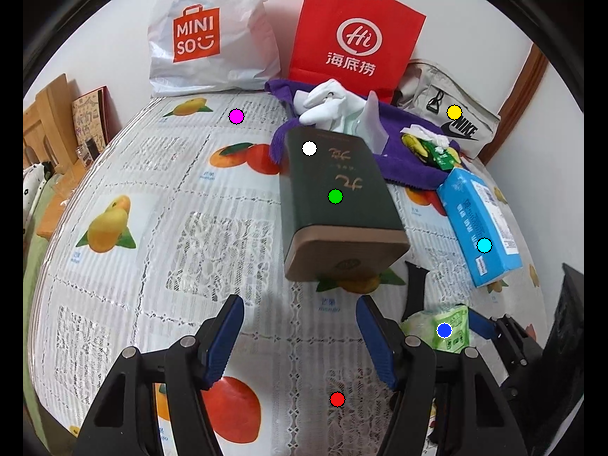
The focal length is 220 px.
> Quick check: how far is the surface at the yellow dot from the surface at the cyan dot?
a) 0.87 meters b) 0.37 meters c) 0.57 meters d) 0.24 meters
b
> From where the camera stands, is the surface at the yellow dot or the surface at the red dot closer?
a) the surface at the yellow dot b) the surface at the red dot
b
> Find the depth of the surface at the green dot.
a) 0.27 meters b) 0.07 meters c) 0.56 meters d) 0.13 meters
d
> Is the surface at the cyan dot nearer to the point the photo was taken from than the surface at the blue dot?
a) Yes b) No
b
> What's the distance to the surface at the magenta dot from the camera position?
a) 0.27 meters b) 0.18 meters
a
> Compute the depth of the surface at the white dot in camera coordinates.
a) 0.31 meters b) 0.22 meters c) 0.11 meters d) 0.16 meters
d
